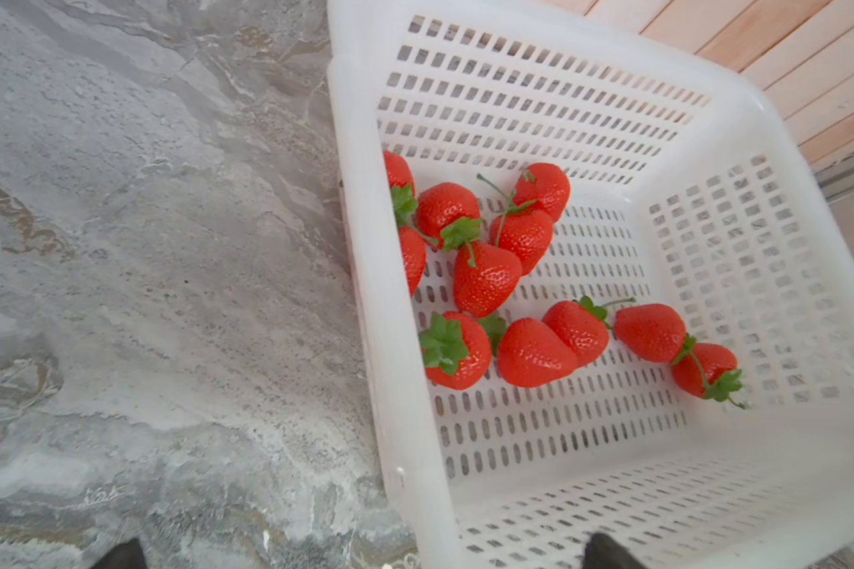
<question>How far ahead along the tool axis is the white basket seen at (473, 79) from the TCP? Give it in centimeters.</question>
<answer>Roughly 20.5 centimeters ahead of the tips.</answer>
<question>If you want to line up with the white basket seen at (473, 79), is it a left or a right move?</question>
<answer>Right, that's it.</answer>
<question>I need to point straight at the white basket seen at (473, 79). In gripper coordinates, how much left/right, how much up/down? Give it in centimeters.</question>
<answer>Move the gripper 6.0 centimeters to the right and 8.0 centimeters up.</answer>
